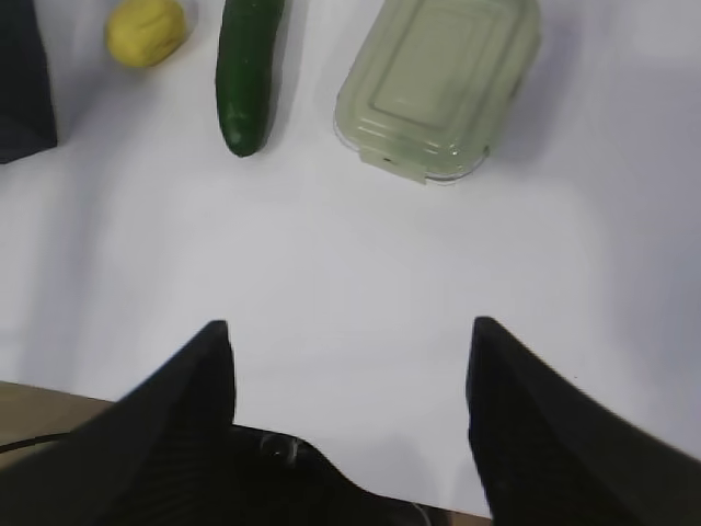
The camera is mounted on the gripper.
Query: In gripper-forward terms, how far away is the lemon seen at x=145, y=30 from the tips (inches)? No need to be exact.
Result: Approximately 13 inches.
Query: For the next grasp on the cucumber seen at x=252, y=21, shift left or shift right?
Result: Left.
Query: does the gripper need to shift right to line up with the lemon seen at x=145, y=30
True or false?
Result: False.
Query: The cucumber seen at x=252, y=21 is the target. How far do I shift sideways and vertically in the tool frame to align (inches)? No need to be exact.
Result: Left 2 inches / up 2 inches.
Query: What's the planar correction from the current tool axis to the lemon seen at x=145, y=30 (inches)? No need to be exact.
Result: Left 6 inches / up 2 inches.
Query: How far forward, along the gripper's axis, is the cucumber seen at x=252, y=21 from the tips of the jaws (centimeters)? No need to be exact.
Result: Approximately 33 centimeters.
